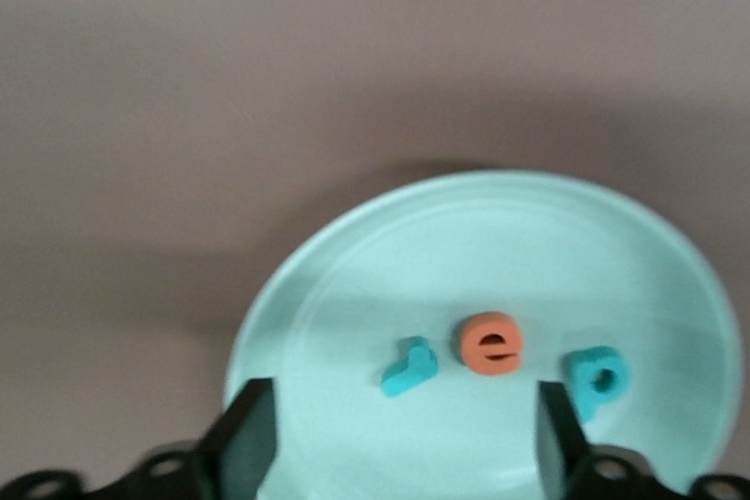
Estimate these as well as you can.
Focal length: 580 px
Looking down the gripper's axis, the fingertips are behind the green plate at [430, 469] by 3.5 inches.
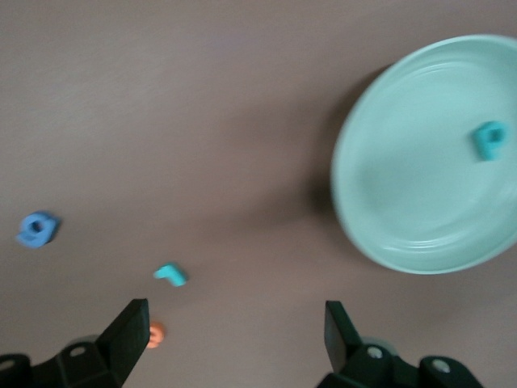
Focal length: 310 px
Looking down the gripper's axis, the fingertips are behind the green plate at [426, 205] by 5.0 inches.
